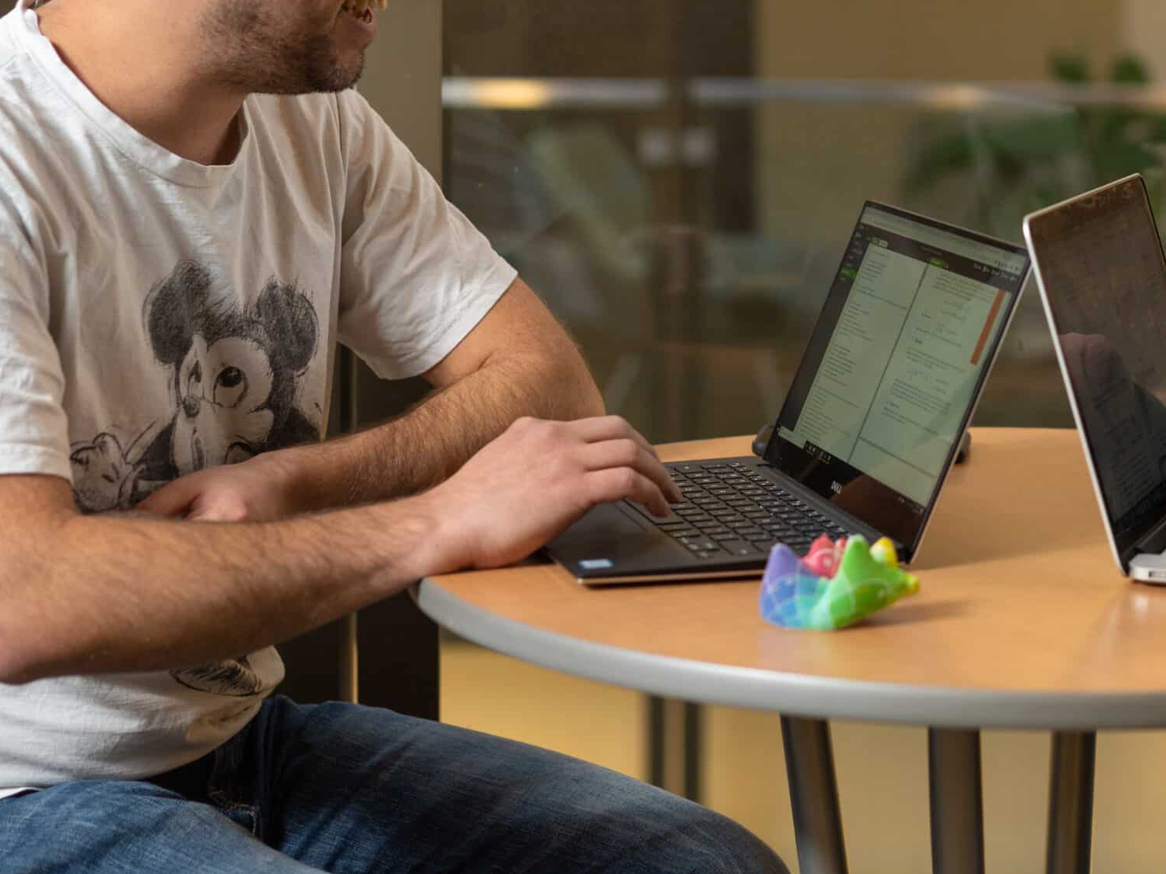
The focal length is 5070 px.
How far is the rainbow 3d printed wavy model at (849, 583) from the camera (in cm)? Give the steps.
Opposite edges: (759, 596), (919, 580)
True span ≈ 8.9 cm
Span in pixels = √((919 − 759)² + (596 − 580)²) = 161 px
Distance = focal length × true span ÷ span in pixels = 5070 × 8.9 ÷ 161 = 280.3 cm
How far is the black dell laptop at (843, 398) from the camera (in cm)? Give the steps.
Opposite edges: (935, 219), (593, 586)
True span ≈ 29.6 cm
Span in pixels = √((935 − 593)² + (586 − 219)²) = 502 px
Distance = focal length × true span ÷ span in pixels = 5070 × 29.6 ÷ 502 = 298.9 cm
